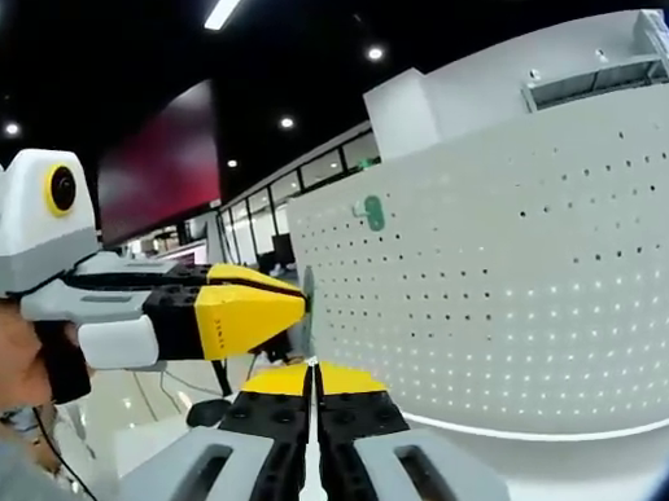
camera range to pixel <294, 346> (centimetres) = 244.4
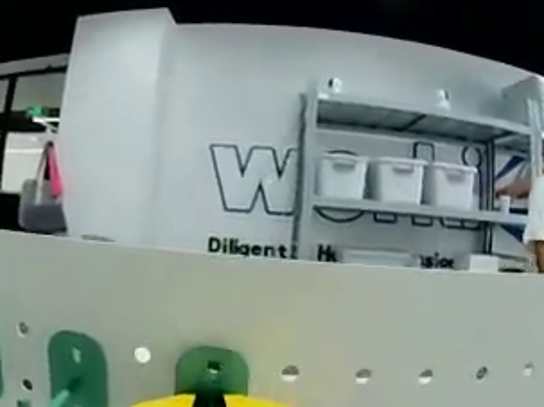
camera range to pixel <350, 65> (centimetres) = 263.1
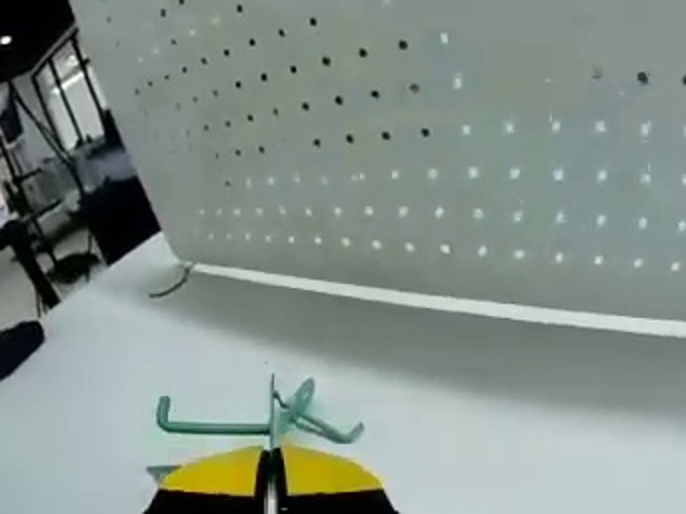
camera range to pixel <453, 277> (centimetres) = 28.1
